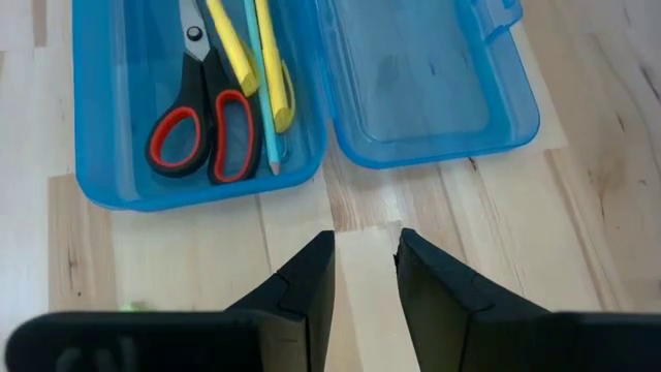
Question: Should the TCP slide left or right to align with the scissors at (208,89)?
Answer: left

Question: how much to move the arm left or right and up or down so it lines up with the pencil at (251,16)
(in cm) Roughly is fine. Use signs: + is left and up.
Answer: (7, 9)

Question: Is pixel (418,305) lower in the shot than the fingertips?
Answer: yes

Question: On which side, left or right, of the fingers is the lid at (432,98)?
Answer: right

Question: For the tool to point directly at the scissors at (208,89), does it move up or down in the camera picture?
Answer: up

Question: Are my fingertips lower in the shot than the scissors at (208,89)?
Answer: yes

